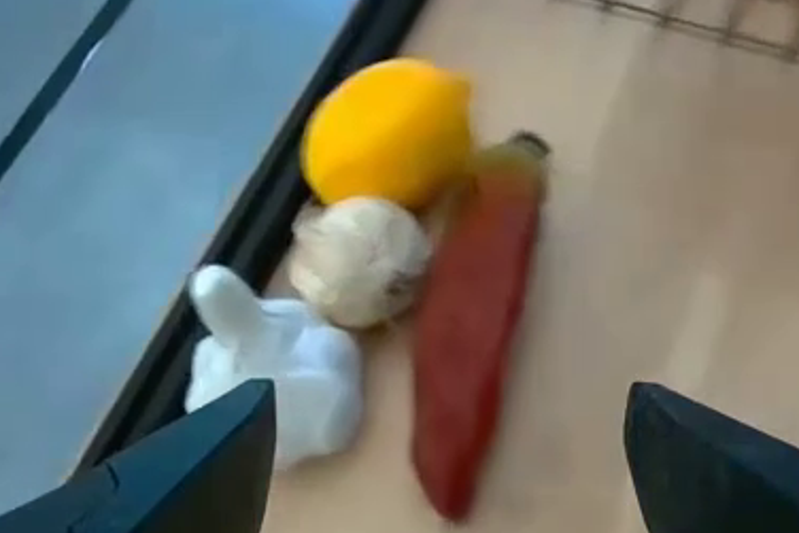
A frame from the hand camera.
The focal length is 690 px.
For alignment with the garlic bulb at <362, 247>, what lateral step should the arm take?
Estimate: 2.1 cm left.

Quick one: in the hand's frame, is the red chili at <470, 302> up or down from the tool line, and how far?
It's 2.4 cm down.

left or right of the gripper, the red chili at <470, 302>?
Right, no doubt.

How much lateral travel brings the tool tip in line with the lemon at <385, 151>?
1.4 cm left, approximately.

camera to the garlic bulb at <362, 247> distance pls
The depth is 22.3 cm.

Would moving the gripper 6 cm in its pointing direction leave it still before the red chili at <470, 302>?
Yes

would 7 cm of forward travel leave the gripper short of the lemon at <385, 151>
Yes

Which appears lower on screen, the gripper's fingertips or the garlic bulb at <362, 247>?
In the picture, the gripper's fingertips appear lower than the garlic bulb at <362, 247>.

